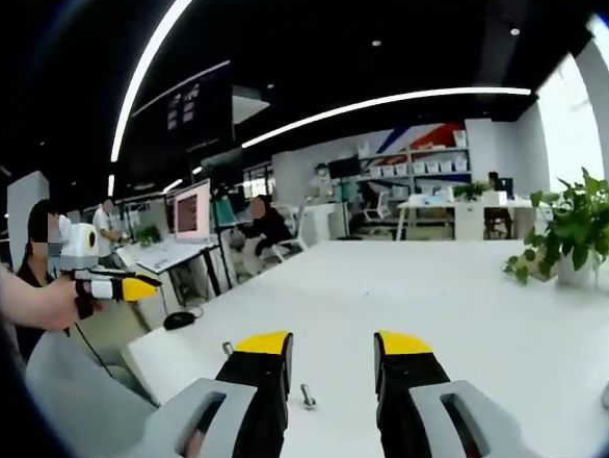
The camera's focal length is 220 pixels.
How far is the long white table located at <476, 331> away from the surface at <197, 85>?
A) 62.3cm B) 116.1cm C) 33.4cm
B)
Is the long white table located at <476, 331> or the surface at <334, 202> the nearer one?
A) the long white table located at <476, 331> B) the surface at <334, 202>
A)
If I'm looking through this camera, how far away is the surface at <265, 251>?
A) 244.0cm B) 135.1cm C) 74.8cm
A)
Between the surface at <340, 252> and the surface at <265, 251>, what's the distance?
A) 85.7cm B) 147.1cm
B)
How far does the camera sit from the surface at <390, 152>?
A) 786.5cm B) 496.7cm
B)
